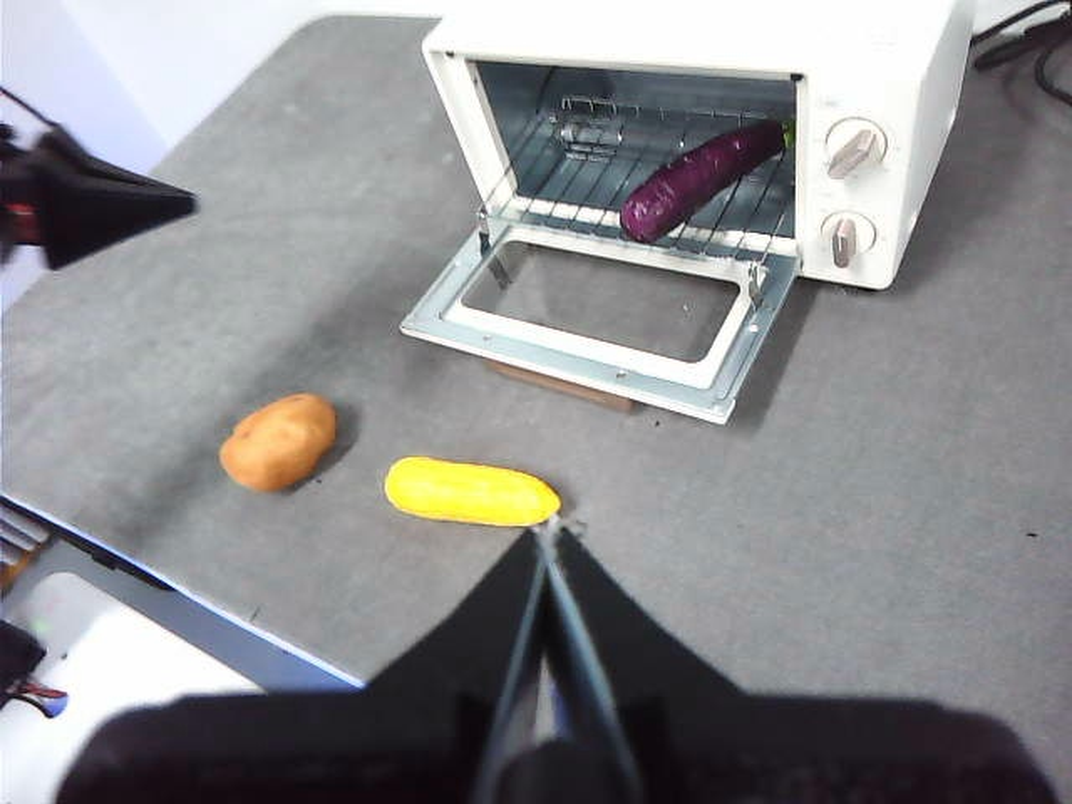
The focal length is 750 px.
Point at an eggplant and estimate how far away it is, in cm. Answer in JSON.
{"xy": [682, 185], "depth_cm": 54.0}
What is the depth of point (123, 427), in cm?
70.3
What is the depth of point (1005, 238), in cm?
58.9
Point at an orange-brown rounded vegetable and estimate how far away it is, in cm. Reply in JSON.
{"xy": [277, 444], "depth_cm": 58.4}
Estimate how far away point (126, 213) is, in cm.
44.9
